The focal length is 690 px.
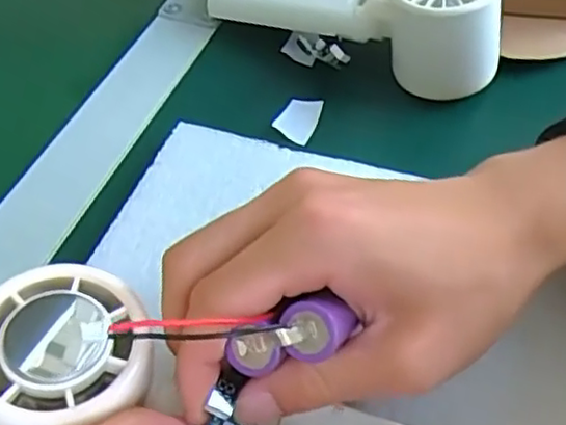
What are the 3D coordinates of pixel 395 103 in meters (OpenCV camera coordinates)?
(0.061, -0.060, 0.377)

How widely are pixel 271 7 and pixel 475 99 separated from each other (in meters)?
0.124

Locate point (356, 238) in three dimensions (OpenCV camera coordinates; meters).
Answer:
(0.021, 0.007, 0.196)

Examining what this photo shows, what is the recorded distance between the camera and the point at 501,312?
0.212 metres

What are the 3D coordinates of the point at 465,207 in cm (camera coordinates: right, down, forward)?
(5.9, -0.2, 22.2)

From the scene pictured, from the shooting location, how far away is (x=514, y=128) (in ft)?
1.230

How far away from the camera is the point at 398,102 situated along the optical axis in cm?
37.6

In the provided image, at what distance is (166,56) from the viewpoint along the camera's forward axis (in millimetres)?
404

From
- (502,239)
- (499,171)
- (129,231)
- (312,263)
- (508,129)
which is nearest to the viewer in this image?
(312,263)

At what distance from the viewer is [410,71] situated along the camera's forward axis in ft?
1.185

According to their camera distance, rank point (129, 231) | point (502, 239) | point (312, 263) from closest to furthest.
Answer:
point (312, 263), point (502, 239), point (129, 231)

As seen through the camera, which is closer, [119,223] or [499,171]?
[499,171]

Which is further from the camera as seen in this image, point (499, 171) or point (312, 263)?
point (499, 171)

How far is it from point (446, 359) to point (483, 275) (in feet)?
0.090

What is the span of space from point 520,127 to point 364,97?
0.087 m

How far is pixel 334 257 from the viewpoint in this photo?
0.195 meters

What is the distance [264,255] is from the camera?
0.196 m

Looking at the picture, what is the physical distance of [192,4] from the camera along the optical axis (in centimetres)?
43.4

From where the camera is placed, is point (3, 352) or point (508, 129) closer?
point (3, 352)

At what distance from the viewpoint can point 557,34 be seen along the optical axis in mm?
397

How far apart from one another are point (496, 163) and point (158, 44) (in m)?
0.237

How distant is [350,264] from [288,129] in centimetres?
17.3

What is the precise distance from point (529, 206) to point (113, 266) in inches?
6.71
